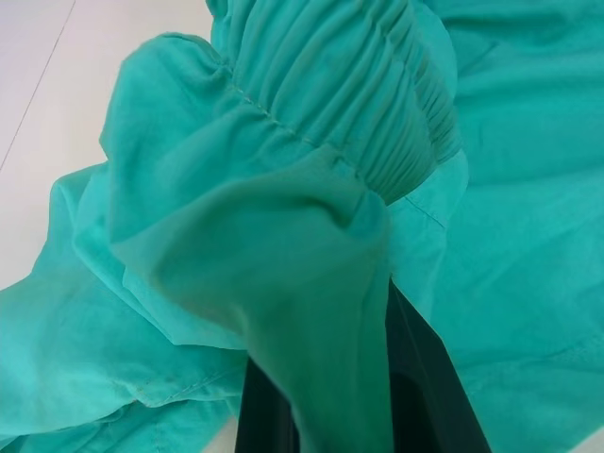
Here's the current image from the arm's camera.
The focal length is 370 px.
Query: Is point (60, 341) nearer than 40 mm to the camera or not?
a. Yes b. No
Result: b
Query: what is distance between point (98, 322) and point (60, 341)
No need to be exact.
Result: 13 mm
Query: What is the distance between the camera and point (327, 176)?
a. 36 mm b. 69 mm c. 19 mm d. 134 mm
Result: b
